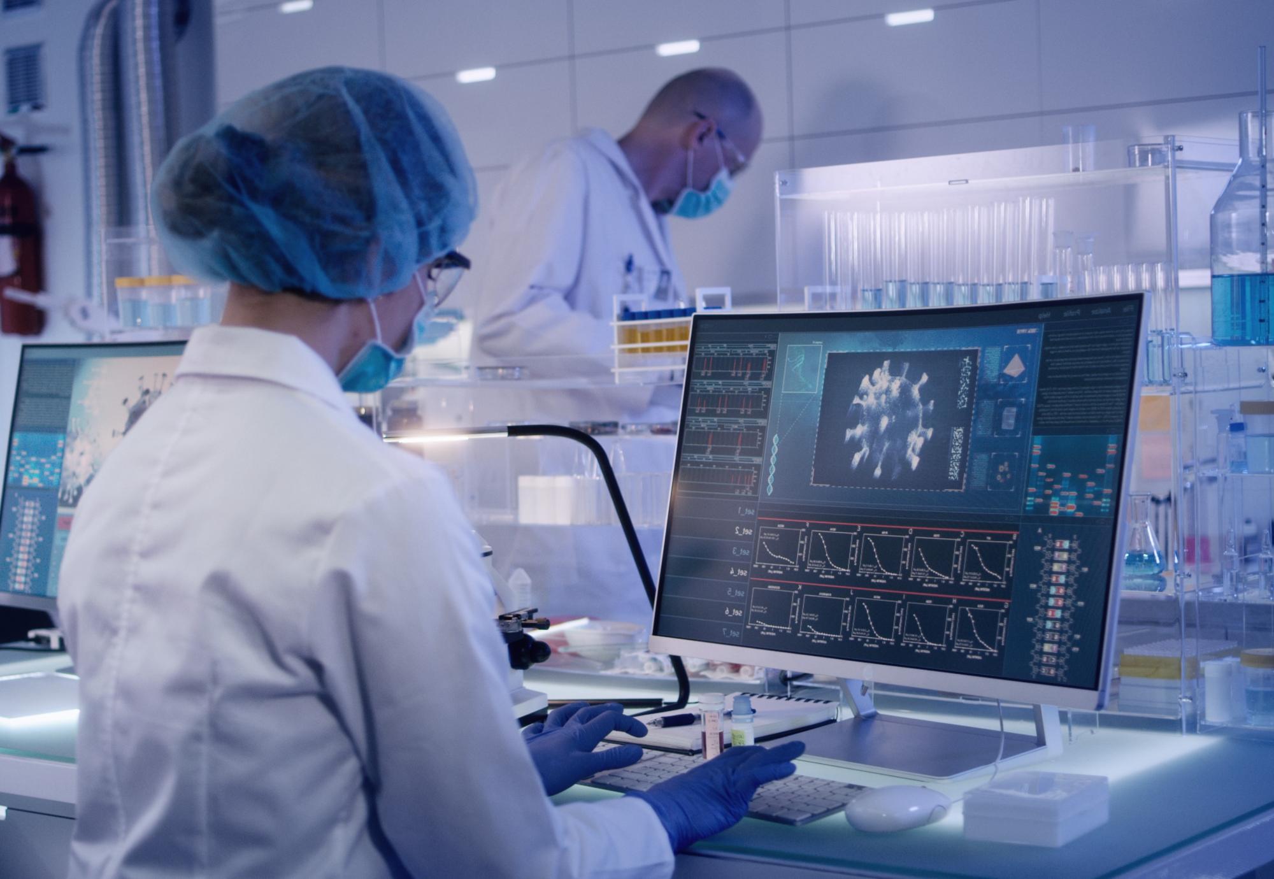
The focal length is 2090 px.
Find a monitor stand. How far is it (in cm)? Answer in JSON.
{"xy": [923, 743], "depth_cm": 197.5}
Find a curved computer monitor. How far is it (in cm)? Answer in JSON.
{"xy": [907, 495], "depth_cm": 192.3}
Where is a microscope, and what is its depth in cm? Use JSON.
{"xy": [517, 638], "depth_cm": 207.9}
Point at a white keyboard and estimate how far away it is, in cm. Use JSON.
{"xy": [763, 802], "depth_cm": 179.5}
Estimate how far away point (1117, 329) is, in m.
1.824
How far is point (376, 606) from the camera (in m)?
1.540
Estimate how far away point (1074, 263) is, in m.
2.236
